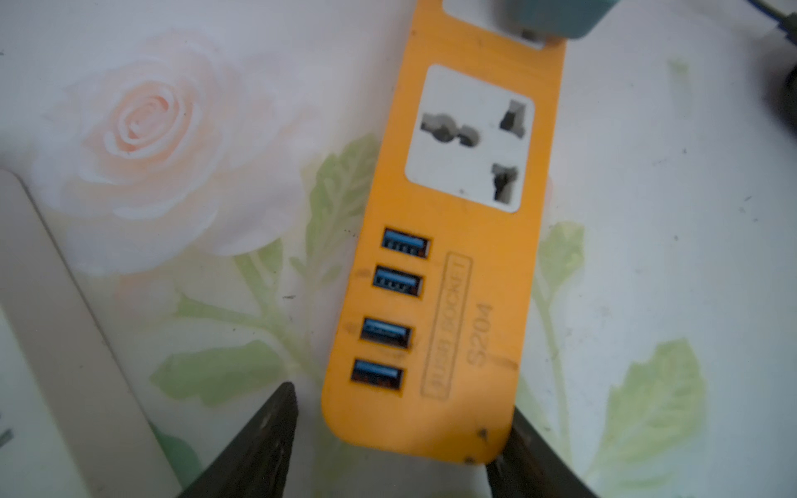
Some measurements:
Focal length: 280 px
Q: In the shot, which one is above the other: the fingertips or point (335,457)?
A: The fingertips.
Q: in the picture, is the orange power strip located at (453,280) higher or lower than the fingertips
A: Higher.
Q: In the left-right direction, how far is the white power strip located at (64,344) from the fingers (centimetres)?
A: Left by 10.1 centimetres.
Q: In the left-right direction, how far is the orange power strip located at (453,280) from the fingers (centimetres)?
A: Right by 1.7 centimetres.
